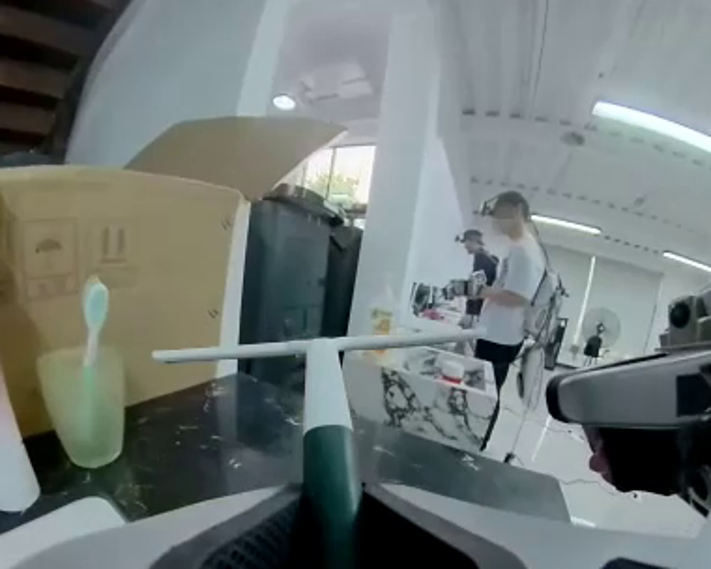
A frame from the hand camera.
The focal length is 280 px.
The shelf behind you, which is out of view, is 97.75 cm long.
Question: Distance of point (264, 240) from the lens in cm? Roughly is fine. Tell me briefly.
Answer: Around 92 centimetres.

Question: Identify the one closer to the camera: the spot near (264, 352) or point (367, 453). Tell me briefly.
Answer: The spot near (264, 352) is closest.

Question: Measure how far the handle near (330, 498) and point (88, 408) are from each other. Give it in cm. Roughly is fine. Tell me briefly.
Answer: Best guess: 22 centimetres.

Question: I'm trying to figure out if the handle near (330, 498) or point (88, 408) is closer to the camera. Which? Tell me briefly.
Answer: The handle near (330, 498) sits closer.

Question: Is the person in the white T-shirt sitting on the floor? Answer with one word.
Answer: No

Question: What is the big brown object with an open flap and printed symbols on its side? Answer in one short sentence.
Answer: It is a cardboard box.

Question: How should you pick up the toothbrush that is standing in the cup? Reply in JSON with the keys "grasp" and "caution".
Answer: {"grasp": "Pinch the handle gently above the rim of the cup and lift straight up", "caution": "Avoid touching the bristles or tipping the cup over"}

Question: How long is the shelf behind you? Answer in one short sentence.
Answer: The shelf behind me is 97.75 cm long.

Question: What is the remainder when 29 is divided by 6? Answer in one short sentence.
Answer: The remainder is 5.

